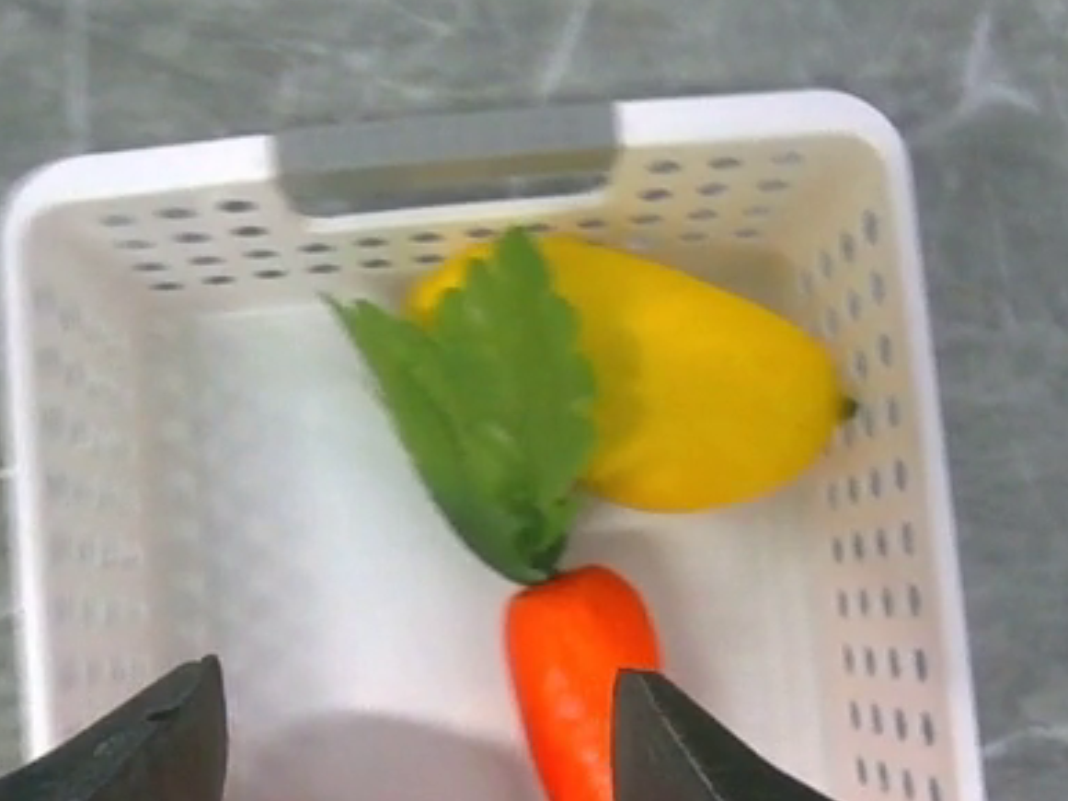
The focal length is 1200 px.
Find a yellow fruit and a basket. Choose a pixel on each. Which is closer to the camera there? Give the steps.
Yellow fruit: pixel (716, 415), depth ≈ 29.0 cm
Basket: pixel (227, 531), depth ≈ 34.9 cm
Depths: 29.0 < 34.9
Answer: yellow fruit
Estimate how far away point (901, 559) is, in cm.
28.3
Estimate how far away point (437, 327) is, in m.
0.295
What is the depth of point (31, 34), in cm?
36.3
